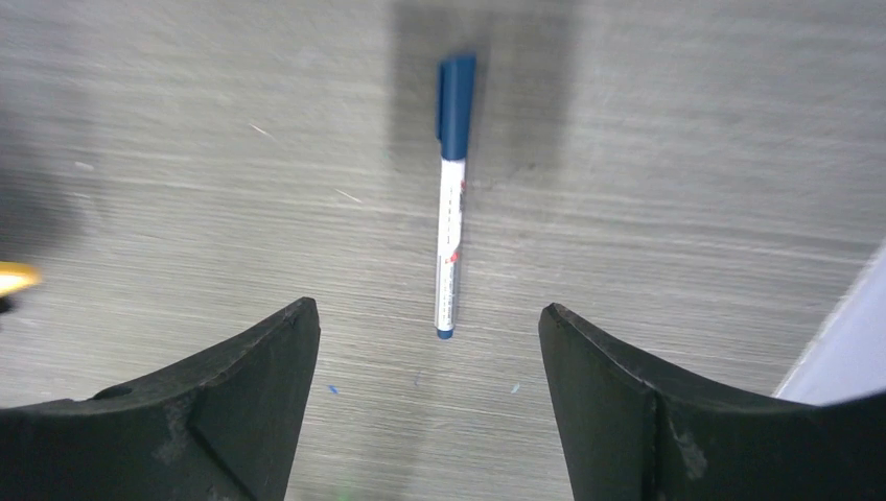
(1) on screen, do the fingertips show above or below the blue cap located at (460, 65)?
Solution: Below.
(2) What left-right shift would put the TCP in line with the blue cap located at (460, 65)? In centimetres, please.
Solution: Right: 1.2 cm.
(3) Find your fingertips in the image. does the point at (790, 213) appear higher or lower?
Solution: Higher.
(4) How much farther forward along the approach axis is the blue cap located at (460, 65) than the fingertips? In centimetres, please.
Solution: 8.8 cm.
